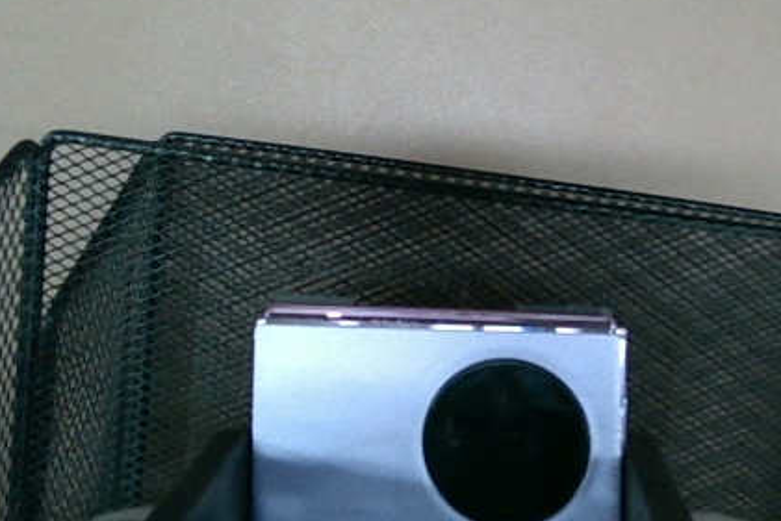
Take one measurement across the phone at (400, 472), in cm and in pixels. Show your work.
Physical span ≈ 7.3 cm
Endpoints: (253, 471), (620, 475)
Span in the image = √((620 − 253)² + (475 − 471)²) = 367 px
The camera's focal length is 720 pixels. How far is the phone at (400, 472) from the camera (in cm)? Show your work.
Depth = focal length × physical span / span in the image = 720 × 7.3 / 367 = 14.3 cm
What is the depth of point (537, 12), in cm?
24.9
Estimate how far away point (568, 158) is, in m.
0.254
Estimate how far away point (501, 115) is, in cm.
25.1
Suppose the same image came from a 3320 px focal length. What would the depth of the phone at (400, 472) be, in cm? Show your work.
Depth = focal length × physical span / span in the image = 3320 × 7.3 / 367 = 66.0 cm
